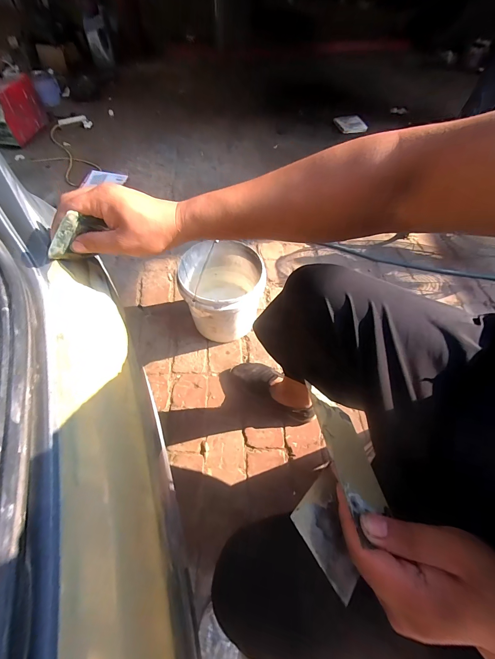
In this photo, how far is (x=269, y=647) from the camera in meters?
0.356

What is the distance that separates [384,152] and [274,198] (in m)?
0.112

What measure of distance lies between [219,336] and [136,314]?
0.329 meters

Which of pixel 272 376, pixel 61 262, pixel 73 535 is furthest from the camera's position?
pixel 272 376

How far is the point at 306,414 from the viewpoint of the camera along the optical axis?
2.825 feet

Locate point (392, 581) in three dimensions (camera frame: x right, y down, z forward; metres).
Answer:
(0.102, 0.178, 0.218)

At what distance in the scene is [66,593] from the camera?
0.657 ft

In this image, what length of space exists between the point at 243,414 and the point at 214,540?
322 mm

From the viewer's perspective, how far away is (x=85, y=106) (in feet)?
6.332

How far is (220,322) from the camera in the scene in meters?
0.915

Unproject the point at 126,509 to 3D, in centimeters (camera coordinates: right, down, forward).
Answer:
(-10.1, 14.9, 24.4)

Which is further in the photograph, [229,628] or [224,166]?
[224,166]

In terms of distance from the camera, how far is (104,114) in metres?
1.938

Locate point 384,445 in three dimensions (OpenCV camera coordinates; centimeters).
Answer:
(20.3, 17.2, 45.2)

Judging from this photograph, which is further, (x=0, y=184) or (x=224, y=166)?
(x=224, y=166)

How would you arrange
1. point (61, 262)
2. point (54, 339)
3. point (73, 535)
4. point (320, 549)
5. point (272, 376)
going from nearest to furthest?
point (73, 535) → point (320, 549) → point (54, 339) → point (61, 262) → point (272, 376)

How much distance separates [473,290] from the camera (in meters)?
1.202

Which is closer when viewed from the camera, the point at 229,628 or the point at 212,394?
the point at 229,628

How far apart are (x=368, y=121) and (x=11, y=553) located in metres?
2.385

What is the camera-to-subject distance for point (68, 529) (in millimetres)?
219

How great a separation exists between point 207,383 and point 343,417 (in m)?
0.676

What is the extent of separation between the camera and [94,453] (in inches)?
9.88

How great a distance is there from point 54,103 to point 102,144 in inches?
21.41
